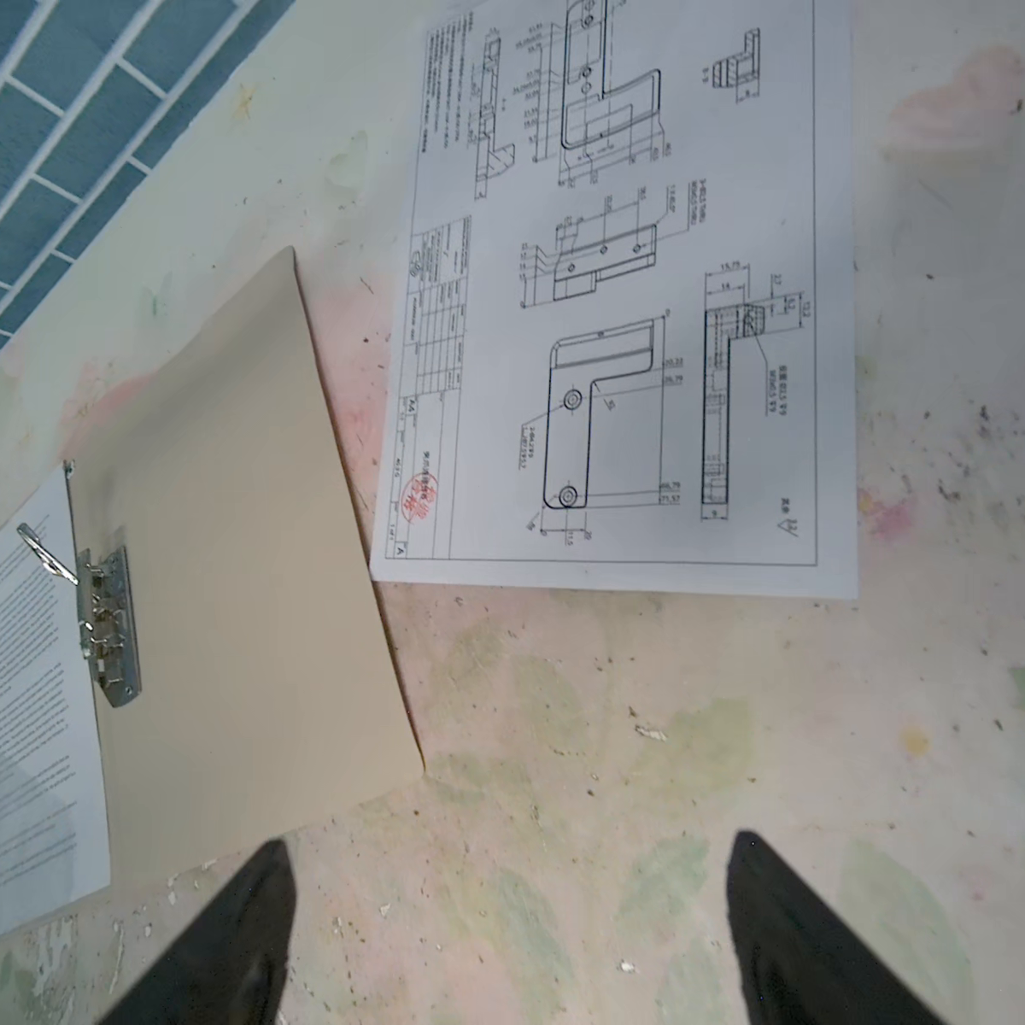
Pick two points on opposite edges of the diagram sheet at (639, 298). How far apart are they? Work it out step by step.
Real size ≈ 21.0 cm
Edges: (398, 298), (852, 298)
Apparent size = 852 − 398 = 454 px
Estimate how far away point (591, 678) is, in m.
0.231
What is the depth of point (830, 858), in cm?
18.5
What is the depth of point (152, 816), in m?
0.355
